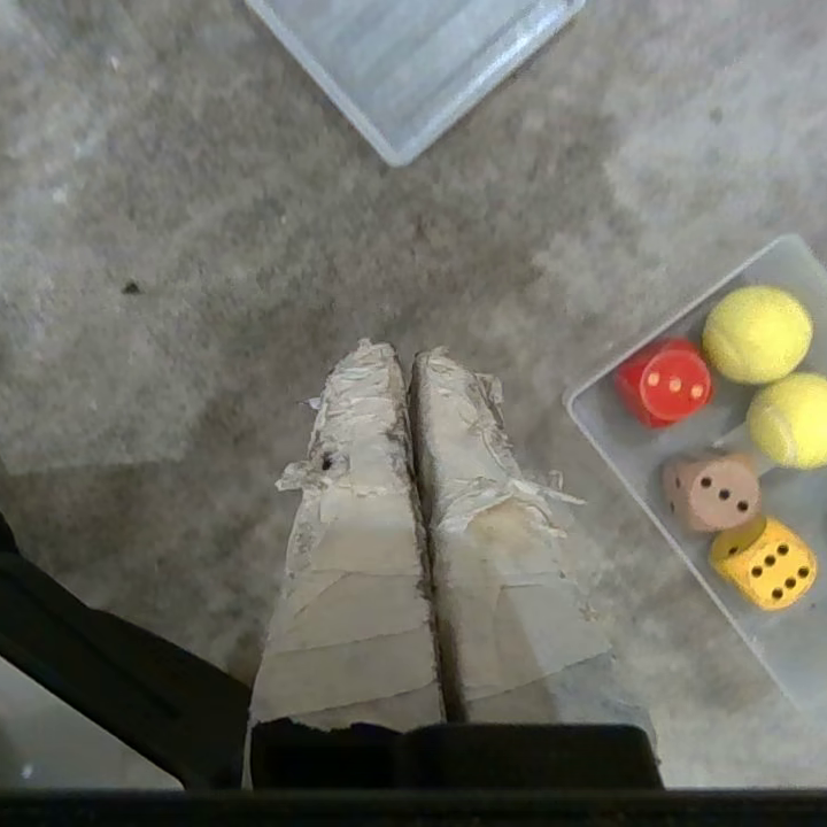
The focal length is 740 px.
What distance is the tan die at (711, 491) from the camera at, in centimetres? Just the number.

49.1

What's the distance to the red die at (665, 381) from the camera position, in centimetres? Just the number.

48.5

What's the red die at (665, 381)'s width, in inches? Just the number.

2.2

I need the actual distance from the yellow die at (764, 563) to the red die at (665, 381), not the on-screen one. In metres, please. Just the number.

0.142

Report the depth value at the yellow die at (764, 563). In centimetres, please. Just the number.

49.6

